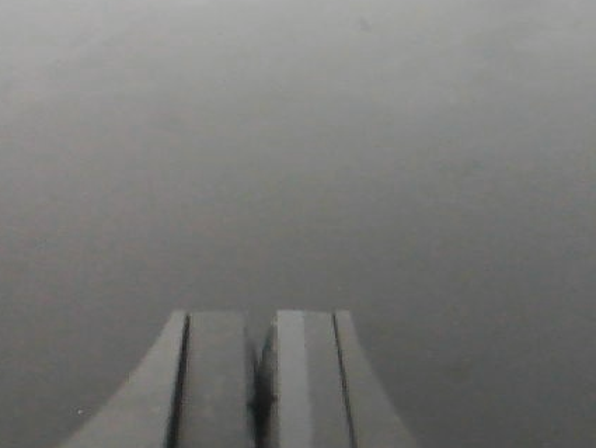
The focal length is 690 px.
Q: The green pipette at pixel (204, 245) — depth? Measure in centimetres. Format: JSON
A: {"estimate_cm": null}
Q: Could you estimate how far the bare black worktop at pixel (255, 131) is from the camera? Measure in centimetres. Format: JSON
A: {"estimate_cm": 43.2}
Q: For my depth test, please say which of point (330, 111) and point (312, 377) is the farther object. Format: JSON
A: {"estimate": "point (330, 111)"}
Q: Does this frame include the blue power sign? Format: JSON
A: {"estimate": false}
